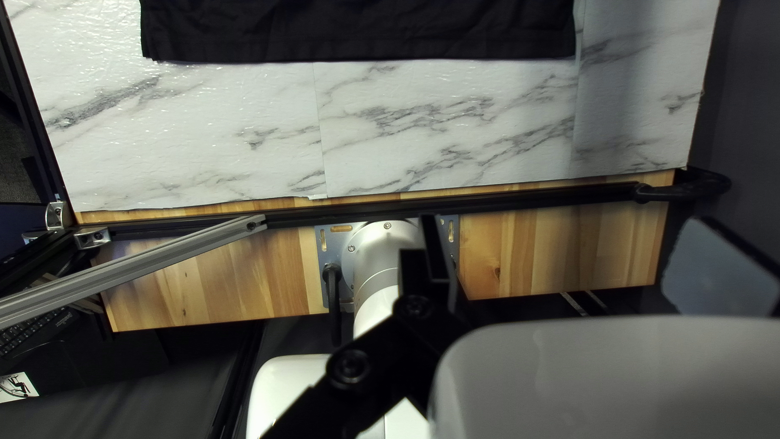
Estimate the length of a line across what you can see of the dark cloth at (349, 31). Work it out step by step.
True size ≈ 47.1 cm
Endpoints: (141, 31), (574, 31)
Apparent size = 574 - 141 = 433 px
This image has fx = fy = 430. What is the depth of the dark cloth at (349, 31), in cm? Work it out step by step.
Depth = focal length · true size / apparent size = 430 · 47.1 / 433 = 46.8 cm
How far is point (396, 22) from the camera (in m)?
0.468
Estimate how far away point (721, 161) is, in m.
0.552
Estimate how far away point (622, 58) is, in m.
0.497
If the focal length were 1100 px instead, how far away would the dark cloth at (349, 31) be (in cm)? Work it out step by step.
Depth = focal length · true size / apparent size = 1100 · 47.1 / 433 = 119.7 cm
